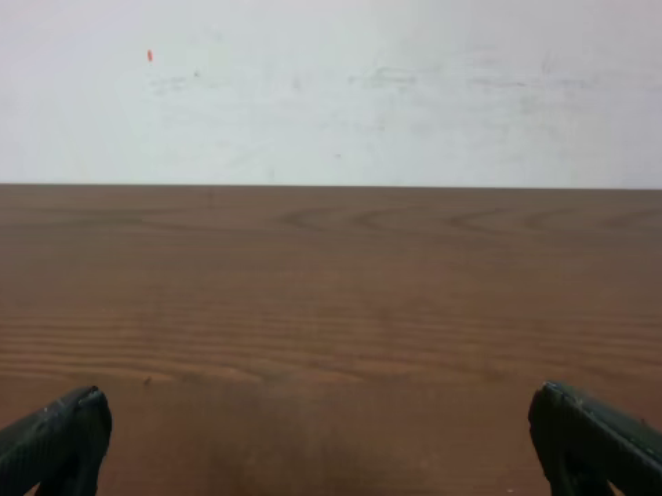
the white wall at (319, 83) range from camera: 0.547 m
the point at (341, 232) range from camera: 0.506 m
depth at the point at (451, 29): 0.524 m
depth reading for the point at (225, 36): 0.514 m
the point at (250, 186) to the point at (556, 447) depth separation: 0.520 m
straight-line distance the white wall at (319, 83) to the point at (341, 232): 0.190 m
